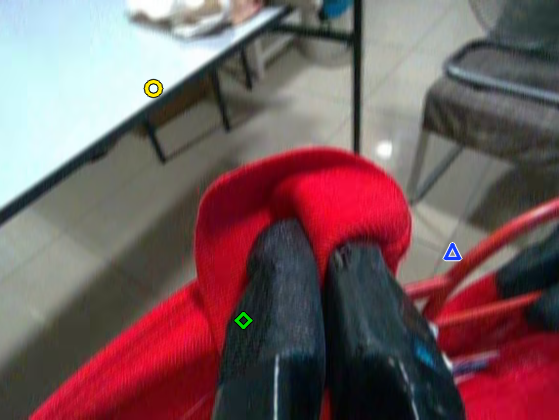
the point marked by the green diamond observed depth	6.3 centimetres
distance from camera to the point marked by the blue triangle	115.1 centimetres
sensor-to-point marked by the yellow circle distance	53.0 centimetres
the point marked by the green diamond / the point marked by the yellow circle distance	52.8 centimetres
